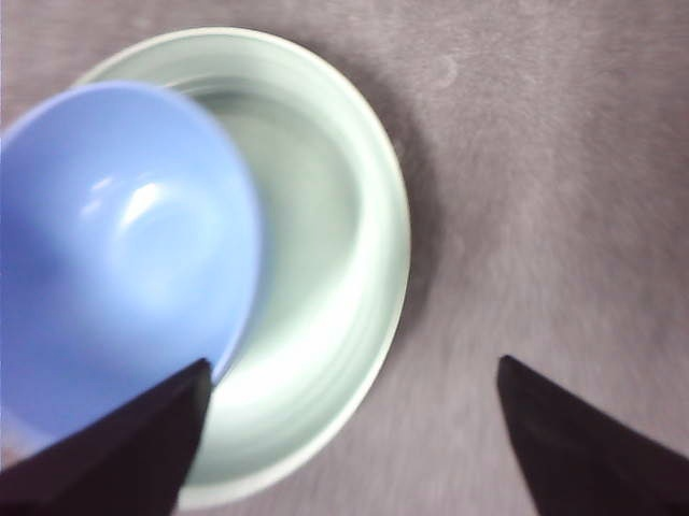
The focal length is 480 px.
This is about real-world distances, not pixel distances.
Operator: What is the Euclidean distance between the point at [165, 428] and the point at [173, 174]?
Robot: approx. 16.2cm
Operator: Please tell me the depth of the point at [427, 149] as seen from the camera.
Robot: approx. 21.6cm
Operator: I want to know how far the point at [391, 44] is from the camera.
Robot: approx. 22.7cm
